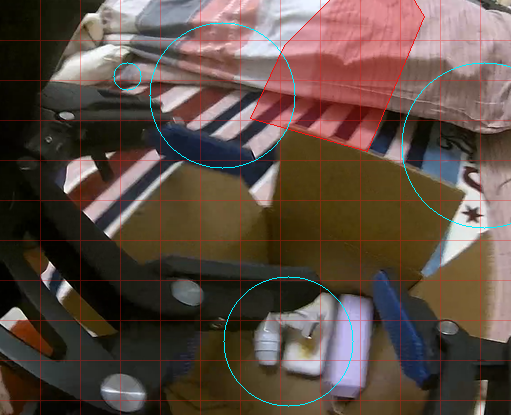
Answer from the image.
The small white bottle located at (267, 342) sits 23.1 cm from the camera.
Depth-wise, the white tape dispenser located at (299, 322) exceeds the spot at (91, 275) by 17.8 cm.
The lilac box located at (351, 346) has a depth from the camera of 20.0 cm.
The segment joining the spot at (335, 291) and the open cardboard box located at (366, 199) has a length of 11.4 cm.
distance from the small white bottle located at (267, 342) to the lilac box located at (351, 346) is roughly 7.6 cm
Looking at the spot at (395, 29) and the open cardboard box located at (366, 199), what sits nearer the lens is the open cardboard box located at (366, 199).
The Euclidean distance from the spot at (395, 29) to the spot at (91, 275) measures 51.5 cm.
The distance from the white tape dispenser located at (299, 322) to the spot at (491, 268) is 17.6 cm.
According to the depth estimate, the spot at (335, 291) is 24.8 cm from the camera.
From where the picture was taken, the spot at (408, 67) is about 34.4 cm away.
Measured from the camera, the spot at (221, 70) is 53.5 cm away.
